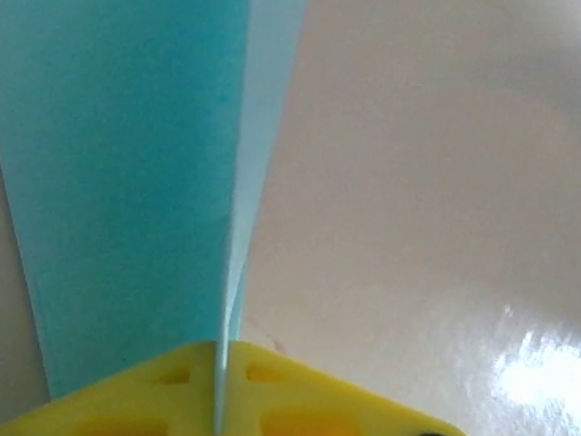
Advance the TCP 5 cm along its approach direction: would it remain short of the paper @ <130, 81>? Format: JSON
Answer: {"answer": false}
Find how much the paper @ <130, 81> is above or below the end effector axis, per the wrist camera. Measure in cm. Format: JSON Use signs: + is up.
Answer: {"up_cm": 3.5}
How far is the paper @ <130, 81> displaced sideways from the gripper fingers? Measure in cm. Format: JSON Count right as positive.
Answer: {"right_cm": -1.5}
